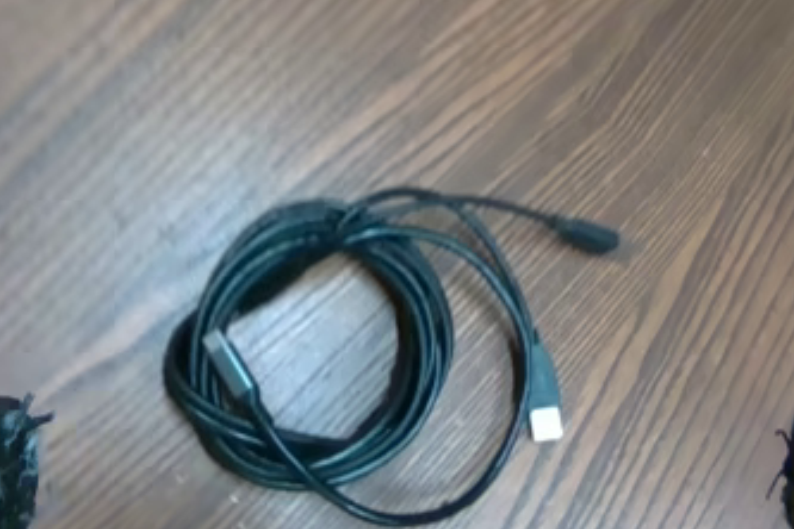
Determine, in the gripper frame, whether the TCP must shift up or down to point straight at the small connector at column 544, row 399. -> Down
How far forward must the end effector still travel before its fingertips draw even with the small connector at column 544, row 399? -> 0.194 meters
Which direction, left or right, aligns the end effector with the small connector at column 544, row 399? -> Right
